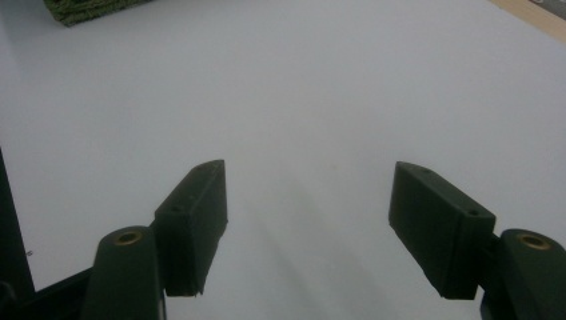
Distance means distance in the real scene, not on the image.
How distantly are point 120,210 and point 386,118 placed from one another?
211 mm

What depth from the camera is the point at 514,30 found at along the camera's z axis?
1.044ft

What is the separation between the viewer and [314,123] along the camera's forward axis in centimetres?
23.5

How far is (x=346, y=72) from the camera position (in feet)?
0.88

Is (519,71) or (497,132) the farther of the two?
(519,71)

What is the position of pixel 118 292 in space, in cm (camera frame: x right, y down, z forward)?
(-2.9, 2.3, 5.1)

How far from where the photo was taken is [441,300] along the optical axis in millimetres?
171

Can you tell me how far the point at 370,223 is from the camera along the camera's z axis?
0.19 m

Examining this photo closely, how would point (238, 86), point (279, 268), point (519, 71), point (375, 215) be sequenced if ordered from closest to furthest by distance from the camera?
1. point (279, 268)
2. point (375, 215)
3. point (238, 86)
4. point (519, 71)

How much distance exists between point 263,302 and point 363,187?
101 mm

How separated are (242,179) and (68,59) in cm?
20.2

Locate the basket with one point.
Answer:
[87,11]

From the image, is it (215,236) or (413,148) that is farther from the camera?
(413,148)

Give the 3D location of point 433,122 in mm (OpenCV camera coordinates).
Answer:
(126, -32, 242)

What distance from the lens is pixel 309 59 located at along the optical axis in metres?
0.28

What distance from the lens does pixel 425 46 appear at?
0.29 m

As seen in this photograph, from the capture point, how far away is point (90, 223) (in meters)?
0.18

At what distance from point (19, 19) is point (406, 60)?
14.97 inches
